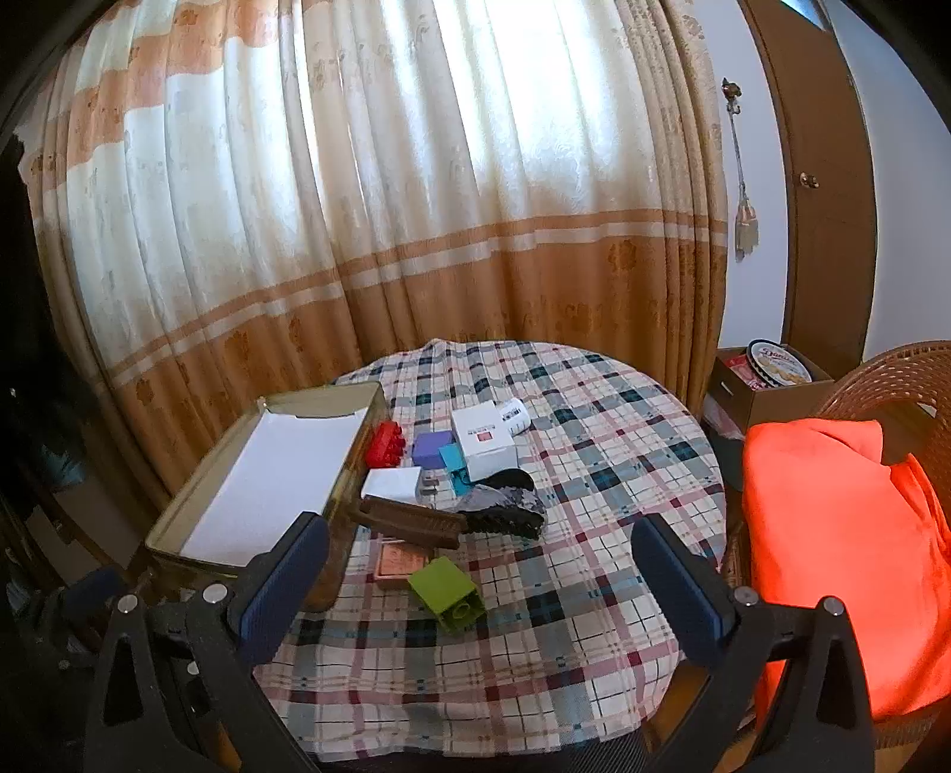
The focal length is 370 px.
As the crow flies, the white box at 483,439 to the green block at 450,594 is 5.0 inches.
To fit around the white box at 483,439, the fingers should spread 1.6 inches.
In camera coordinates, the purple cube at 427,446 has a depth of 14.3 inches.
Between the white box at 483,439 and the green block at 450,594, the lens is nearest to the green block.
